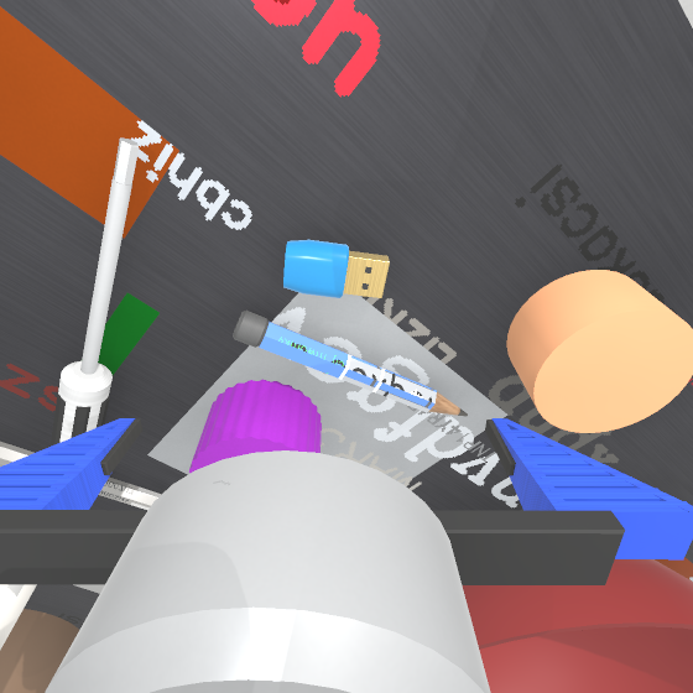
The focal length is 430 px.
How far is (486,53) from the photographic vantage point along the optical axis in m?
0.10

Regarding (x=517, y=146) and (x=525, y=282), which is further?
(x=525, y=282)

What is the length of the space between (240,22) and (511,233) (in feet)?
0.29

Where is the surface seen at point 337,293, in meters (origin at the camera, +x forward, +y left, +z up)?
(0.125, 0.003, 0.015)

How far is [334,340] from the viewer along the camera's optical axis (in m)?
0.15

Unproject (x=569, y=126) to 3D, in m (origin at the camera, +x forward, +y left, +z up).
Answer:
(0.110, -0.057, 0.056)

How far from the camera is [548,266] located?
132 millimetres

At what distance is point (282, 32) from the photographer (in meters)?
0.10

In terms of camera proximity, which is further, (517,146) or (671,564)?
(671,564)

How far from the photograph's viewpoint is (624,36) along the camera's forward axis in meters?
0.10

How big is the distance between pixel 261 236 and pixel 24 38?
0.07 meters

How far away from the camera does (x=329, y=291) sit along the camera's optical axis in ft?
0.41

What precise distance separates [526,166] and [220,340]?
0.11 m

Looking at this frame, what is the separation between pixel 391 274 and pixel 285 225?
3.5 cm

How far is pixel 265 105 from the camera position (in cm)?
10.6

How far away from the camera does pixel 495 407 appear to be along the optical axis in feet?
0.54

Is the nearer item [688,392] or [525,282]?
[525,282]
